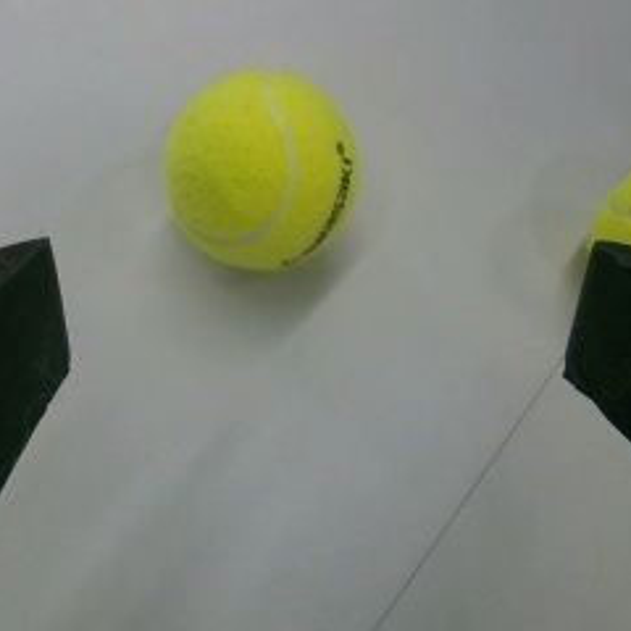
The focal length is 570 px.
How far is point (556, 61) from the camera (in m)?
0.29
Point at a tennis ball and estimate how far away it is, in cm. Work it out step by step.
Location: (258, 151)
Edge pixels: (262, 72), (262, 269)
Size in the image = 269 - 72 = 197 px
Actual size: about 6.1 cm
Depth = focal length * actual size / size in the image = 570 * 6.1 / 197 = 17.6 cm
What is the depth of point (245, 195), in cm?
16.9
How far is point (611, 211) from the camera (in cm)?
20.8
